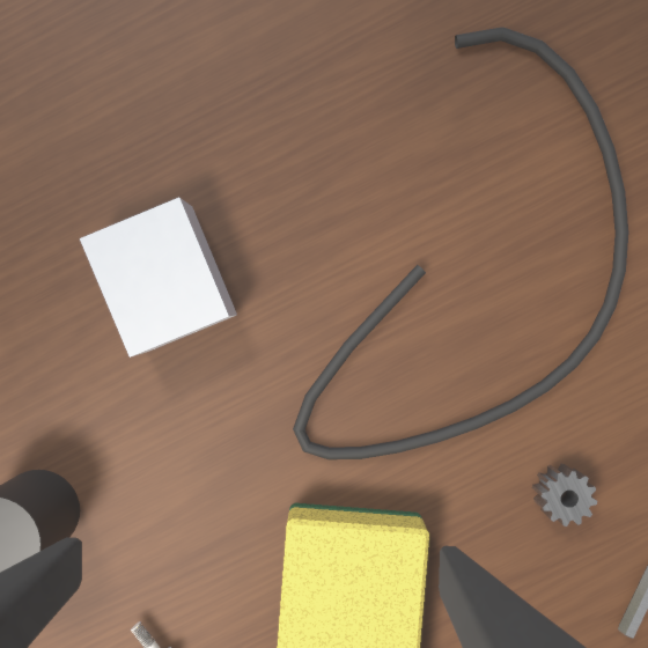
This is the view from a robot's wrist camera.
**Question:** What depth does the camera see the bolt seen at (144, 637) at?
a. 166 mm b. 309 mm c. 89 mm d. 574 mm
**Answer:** b

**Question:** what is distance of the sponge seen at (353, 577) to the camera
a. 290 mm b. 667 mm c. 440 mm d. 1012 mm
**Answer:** a

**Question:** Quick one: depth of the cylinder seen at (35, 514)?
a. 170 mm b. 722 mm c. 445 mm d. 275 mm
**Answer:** d

